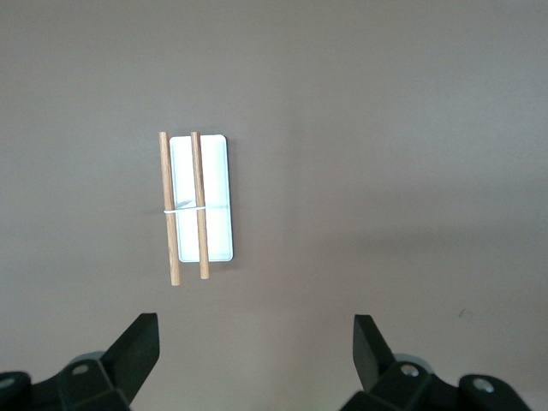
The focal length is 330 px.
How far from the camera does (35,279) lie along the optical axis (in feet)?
2.201

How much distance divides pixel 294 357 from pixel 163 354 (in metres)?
0.269

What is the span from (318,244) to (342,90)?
28.9cm

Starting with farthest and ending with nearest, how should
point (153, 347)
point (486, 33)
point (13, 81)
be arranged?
point (13, 81) → point (486, 33) → point (153, 347)

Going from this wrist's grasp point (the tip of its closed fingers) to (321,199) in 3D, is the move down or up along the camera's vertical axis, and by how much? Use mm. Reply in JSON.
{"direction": "up", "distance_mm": 81}

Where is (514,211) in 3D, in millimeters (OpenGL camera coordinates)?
(447, -5, -619)

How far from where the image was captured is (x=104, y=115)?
0.623 m

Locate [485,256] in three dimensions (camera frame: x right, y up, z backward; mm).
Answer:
(400, -91, -632)

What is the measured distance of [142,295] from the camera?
0.668 meters

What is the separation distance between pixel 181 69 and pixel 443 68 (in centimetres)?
47.5

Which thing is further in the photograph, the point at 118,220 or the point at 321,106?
the point at 118,220

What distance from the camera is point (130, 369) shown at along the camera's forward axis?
0.405 feet

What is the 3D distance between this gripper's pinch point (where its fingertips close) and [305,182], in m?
0.480

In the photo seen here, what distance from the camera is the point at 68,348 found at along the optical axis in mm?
689

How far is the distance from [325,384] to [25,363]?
63.3cm

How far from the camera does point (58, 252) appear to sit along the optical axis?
2.171ft

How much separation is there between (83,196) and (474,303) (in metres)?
0.795

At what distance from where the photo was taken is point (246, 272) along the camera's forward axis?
0.654m

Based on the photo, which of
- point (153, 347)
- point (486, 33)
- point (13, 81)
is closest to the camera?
point (153, 347)

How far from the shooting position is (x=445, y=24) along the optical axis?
1.905 ft

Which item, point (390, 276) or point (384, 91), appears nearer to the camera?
point (384, 91)

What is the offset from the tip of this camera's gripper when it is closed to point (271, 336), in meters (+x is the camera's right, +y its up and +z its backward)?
(0.001, -0.196, -0.505)

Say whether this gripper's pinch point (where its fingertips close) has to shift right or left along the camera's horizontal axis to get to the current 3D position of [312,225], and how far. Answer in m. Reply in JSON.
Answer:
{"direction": "right", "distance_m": 0.080}

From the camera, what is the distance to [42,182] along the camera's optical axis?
2.113 feet

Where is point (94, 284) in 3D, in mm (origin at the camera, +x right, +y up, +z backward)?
(-369, -153, -668)

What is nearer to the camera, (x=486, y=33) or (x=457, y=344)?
(x=486, y=33)

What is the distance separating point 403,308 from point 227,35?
61.6cm
